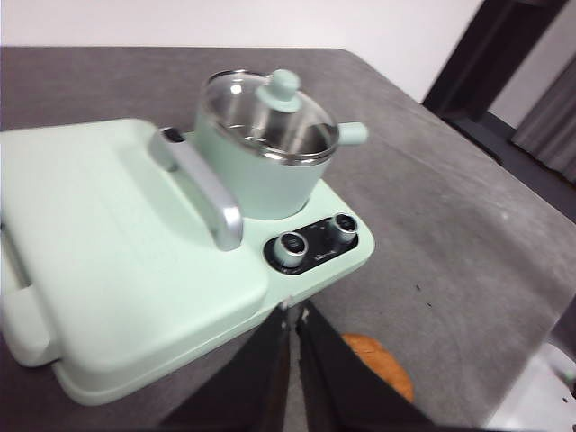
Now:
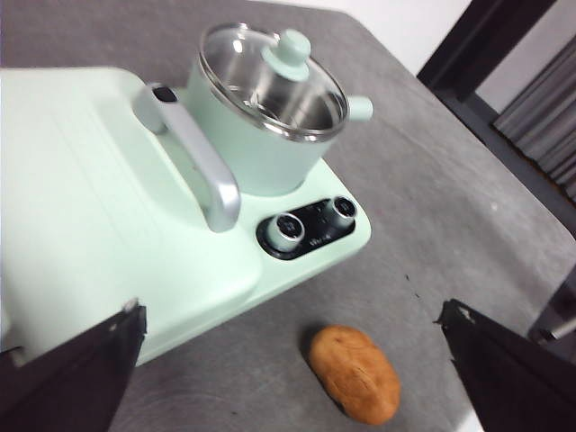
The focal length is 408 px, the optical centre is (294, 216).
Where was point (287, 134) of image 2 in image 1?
[285, 160]
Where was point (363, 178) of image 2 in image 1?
[368, 198]
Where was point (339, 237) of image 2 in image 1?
[343, 251]
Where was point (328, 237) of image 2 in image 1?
[332, 252]
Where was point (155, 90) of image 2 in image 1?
[165, 133]
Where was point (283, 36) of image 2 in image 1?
[274, 75]
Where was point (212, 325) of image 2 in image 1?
[227, 337]
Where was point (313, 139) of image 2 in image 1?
[309, 162]
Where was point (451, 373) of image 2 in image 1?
[470, 376]
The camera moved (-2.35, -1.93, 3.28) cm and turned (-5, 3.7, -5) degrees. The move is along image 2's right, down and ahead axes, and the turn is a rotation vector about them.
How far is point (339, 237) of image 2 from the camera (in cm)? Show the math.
Match in image 1: (343, 251)
Lens distortion: small
With the camera's turn undone = (343, 251) rotated by (5, -3.7, 5) degrees = (315, 218)
Disparity in x = 315 - 339 = -24 px
Pixels from centre = 315 - 294 = 21 px
Depth = (focal length * move right - pixels from centre * move ahead) / disparity = (408 * (-2.35) - 21 * 3.28) / (-24) = (-958.8 - 68.88) / (-24) = -1027.68 / (-24) = 42.8 cm
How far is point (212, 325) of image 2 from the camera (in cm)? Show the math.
Match in image 1: (227, 337)
Lens distortion: small
With the camera's turn undone = (227, 337) rotated by (5, -3.7, 5) degrees = (193, 293)
Disparity in y = 293 - 325 = -32 px
Pixels from centre = 293 - 216 = 77 px
Depth = (focal length * move down - pixels from centre * move ahead) / disparity = (408 * (-1.93) - 77 * 3.28) / (-32) = (-787.44 - 252.56) / (-32) = -1040 / (-32) = 32.5 cm
